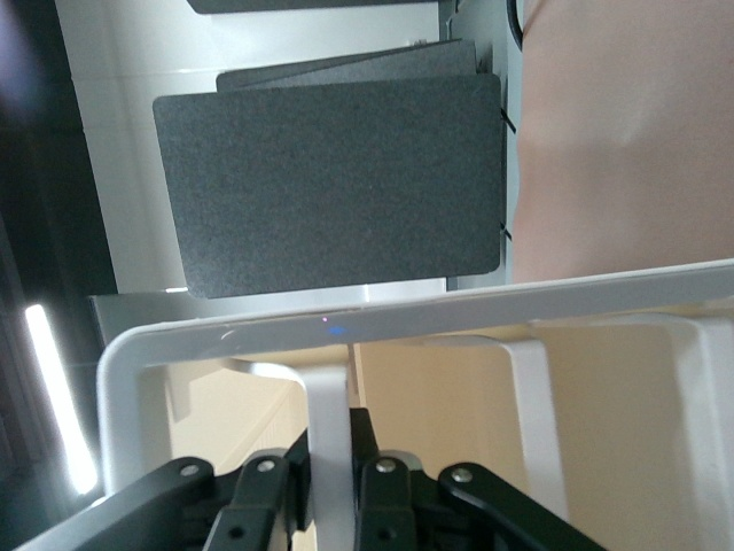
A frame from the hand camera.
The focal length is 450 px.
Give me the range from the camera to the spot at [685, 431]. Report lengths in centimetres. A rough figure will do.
17cm
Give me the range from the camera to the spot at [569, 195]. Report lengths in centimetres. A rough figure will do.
43cm
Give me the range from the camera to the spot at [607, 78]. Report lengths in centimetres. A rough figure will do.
35cm
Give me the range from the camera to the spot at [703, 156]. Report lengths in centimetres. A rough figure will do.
26cm
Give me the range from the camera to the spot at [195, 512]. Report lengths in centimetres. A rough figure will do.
11cm
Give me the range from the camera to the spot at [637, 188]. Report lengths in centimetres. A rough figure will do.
32cm
